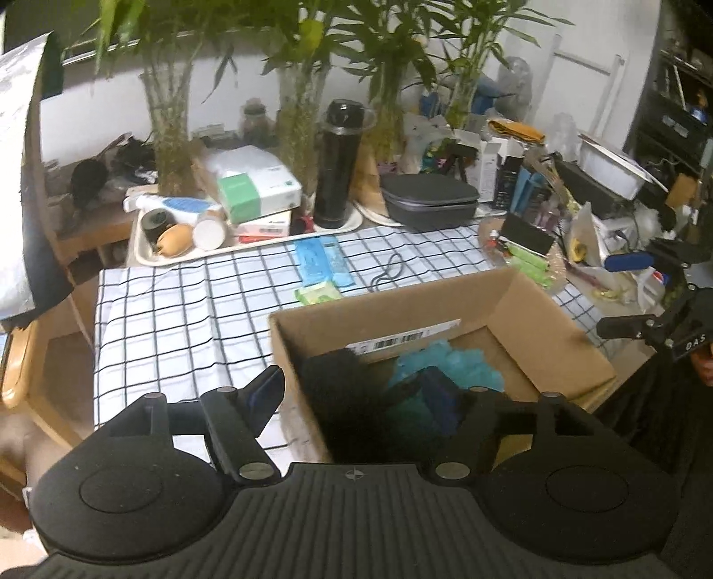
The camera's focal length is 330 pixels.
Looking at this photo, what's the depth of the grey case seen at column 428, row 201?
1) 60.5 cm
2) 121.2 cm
1
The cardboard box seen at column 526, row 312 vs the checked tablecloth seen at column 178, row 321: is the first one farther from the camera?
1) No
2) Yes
1
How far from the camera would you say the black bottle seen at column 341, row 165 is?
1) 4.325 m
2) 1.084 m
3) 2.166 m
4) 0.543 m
4
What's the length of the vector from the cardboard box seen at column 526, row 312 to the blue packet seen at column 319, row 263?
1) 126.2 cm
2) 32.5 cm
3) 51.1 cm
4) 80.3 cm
2
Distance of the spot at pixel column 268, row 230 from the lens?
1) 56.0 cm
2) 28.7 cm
1
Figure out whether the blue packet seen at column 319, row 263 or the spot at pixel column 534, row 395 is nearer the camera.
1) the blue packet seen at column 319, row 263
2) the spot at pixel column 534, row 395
2
